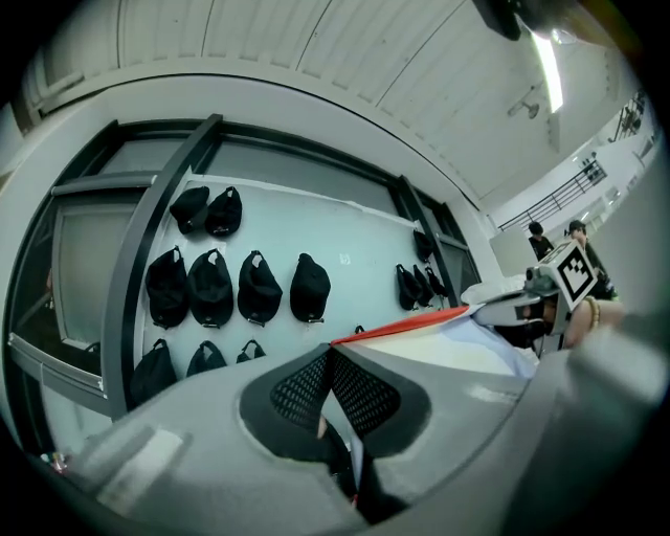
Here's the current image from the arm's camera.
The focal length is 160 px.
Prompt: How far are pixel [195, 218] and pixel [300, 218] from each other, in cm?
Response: About 46.8 cm.

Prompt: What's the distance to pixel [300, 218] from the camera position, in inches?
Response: About 30.3 in.

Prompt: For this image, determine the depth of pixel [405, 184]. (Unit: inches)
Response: About 55.3 in.

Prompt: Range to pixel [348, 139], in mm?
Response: About 1080 mm.

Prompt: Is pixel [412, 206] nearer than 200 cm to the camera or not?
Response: Yes.

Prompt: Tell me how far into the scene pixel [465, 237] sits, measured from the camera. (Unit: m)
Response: About 1.630 m.

